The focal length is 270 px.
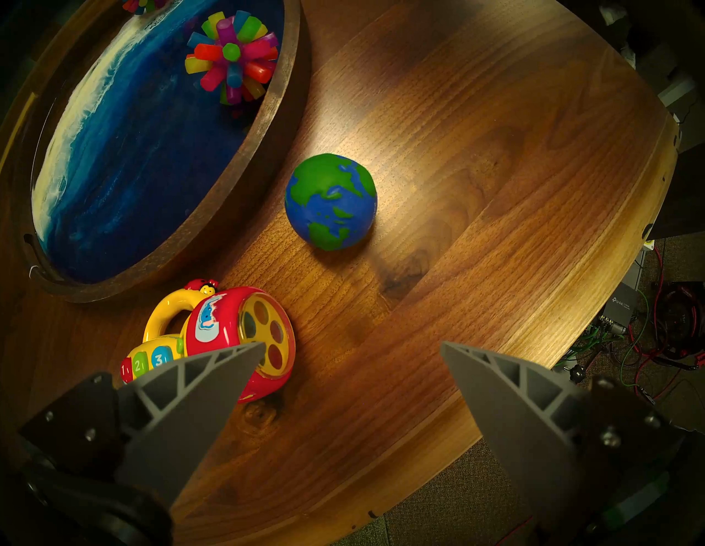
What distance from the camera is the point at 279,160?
0.708ft

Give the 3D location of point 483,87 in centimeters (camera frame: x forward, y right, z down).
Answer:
(21.0, 11.6, -16.5)

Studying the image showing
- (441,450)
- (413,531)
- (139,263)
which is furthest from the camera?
(413,531)

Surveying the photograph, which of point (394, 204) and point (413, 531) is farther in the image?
point (413, 531)

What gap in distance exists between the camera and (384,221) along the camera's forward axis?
8.52 inches

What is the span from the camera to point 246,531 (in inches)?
8.82

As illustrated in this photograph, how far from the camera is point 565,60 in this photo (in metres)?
0.201

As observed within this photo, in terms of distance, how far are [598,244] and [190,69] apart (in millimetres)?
357

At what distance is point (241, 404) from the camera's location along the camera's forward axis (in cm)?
22.5

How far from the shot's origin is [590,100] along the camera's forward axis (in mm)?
199

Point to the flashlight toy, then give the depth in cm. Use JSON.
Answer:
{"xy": [228, 339], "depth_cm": 14.8}

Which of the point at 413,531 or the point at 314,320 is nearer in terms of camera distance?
the point at 314,320

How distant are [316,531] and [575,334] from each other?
29.6 cm

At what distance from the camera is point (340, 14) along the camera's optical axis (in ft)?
0.730

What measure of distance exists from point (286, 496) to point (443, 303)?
0.744 ft

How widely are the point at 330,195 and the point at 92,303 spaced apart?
0.292 m

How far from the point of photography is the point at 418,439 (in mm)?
211

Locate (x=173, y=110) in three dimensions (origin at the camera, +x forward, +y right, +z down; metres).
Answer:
(0.223, -0.172, -0.158)
